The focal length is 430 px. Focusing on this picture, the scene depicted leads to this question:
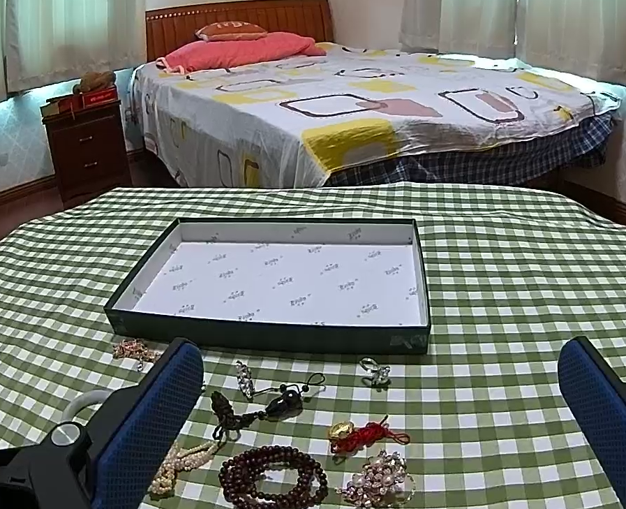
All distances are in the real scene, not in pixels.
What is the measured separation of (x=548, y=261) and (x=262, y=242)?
382 mm

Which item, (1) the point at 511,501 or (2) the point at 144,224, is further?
(2) the point at 144,224

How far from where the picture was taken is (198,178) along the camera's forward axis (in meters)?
1.426

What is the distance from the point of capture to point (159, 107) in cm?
174.4

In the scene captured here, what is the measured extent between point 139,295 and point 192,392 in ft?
1.368

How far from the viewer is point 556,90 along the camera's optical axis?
1.384 m

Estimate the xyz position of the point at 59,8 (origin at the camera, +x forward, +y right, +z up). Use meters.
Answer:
(1.894, -1.558, 1.363)

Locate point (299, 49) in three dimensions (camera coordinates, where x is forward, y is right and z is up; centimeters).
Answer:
(232.3, -11.2, 119.0)

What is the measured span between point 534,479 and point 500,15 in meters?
2.032

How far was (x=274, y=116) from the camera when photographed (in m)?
0.945

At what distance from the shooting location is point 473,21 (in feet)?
5.861

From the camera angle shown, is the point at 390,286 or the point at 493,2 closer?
the point at 390,286

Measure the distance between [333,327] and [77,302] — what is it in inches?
13.23

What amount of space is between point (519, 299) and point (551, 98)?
1.234 metres

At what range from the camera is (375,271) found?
1.666 feet

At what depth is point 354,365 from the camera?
1.258 ft

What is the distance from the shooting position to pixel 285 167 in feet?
2.810

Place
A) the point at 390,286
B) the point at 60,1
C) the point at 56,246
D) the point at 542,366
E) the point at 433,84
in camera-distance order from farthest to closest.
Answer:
the point at 60,1 > the point at 433,84 > the point at 56,246 > the point at 390,286 > the point at 542,366

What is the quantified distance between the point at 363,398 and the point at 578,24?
1.773 m

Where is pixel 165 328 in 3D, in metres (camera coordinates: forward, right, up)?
(0.411, -0.149, -0.075)

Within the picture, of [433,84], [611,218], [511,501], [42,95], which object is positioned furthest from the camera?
[42,95]

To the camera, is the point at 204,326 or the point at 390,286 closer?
the point at 204,326

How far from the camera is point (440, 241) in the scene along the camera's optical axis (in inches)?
21.96
